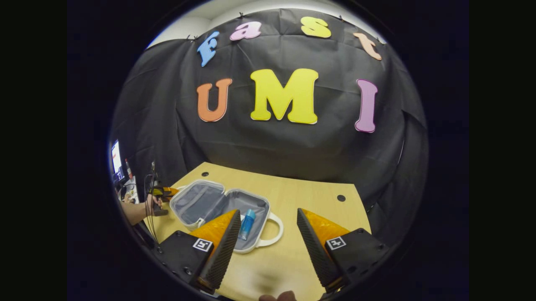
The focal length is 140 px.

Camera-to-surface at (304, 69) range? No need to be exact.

I'd say 56 centimeters.

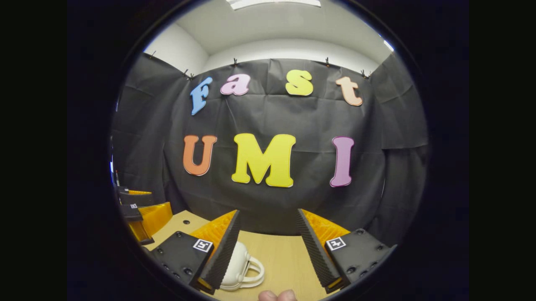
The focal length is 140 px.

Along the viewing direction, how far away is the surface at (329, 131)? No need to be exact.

Its depth is about 75 centimeters.

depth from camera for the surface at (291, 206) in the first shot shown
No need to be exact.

That's 62 centimeters.

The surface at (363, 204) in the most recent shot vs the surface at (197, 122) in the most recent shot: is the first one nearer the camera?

yes

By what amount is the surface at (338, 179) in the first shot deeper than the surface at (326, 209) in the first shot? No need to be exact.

Roughly 22 centimeters farther from the camera.

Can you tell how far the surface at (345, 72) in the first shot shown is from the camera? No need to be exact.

The depth is 49 centimeters.

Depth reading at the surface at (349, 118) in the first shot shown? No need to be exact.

It's 61 centimeters away.

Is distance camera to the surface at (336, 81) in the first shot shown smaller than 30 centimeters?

no

